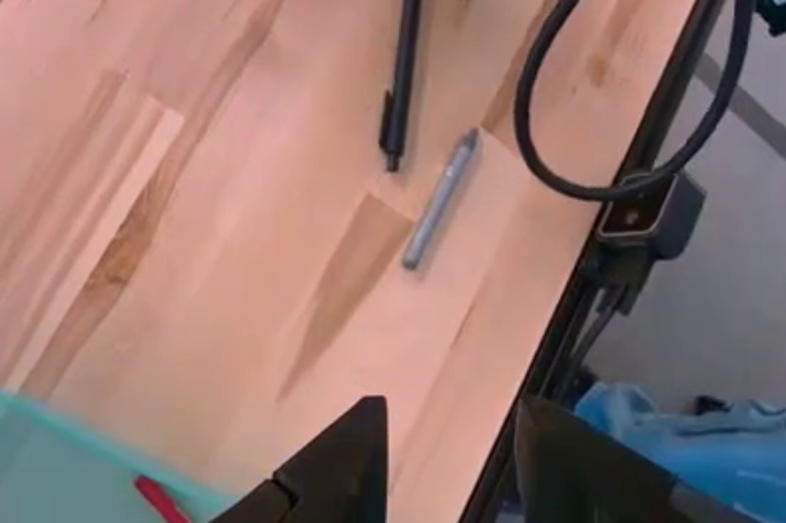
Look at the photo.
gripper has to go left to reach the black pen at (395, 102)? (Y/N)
Y
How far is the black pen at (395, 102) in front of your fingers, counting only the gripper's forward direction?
0.267 metres along the approach axis.
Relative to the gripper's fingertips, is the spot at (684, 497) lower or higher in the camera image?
The spot at (684, 497) is lower in the camera image.
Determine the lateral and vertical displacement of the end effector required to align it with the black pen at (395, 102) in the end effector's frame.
Go 0.015 metres to the left and 0.046 metres up.
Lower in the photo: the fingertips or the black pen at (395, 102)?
In the photo, the fingertips appear lower than the black pen at (395, 102).
